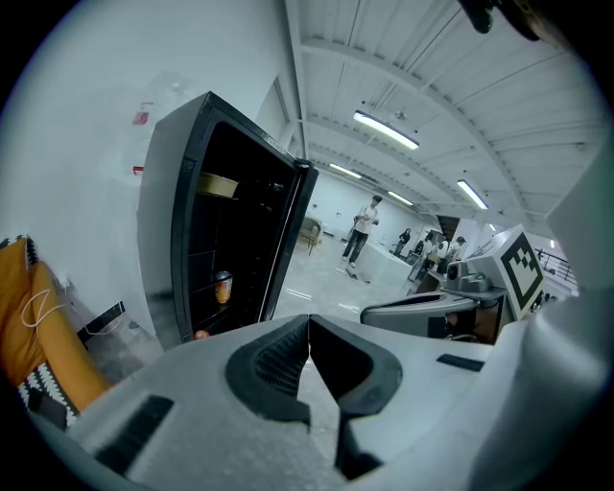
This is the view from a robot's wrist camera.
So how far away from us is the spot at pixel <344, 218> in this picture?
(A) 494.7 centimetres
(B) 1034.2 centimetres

A

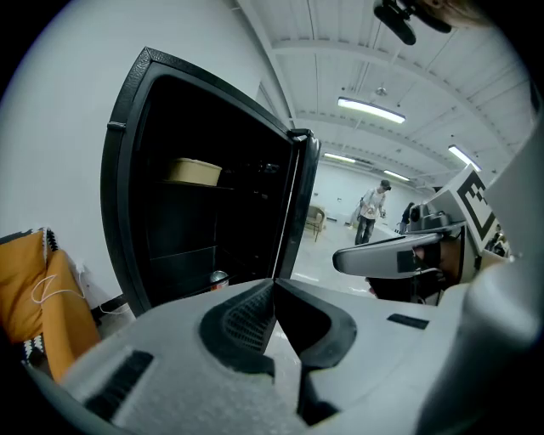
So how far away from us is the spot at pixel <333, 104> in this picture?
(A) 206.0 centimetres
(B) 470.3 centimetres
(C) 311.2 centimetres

A

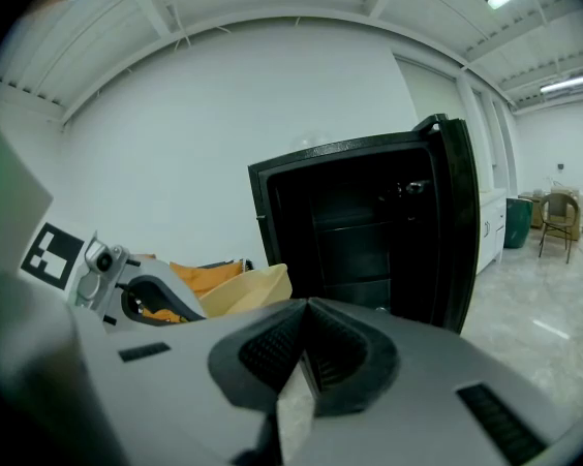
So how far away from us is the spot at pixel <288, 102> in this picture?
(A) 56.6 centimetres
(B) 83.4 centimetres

B

